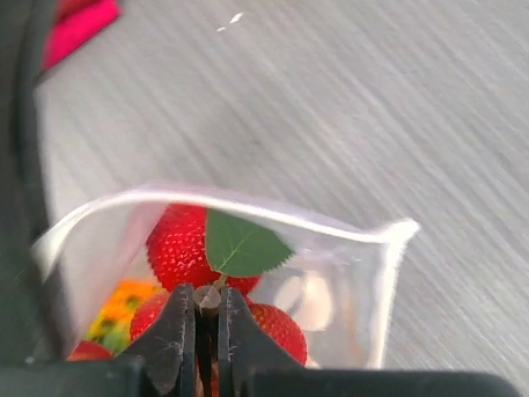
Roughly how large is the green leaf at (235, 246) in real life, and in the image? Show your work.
Actual span ≈ 2.9 cm
Opposite edges: (206, 237), (282, 263)
Span in the image = √((282 − 206)² + (263 − 237)²) = 80 px
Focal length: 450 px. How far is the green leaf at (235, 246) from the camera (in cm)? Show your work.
Distance from the camera = focal length × actual span ÷ span in the image = 450 × 2.9 ÷ 80 = 16.3 cm
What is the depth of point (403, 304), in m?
0.362
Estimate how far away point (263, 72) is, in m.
0.399
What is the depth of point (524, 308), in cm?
35.8
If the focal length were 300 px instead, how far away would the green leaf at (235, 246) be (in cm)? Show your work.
Distance from the camera = focal length × actual span ÷ span in the image = 300 × 2.9 ÷ 80 = 10.9 cm
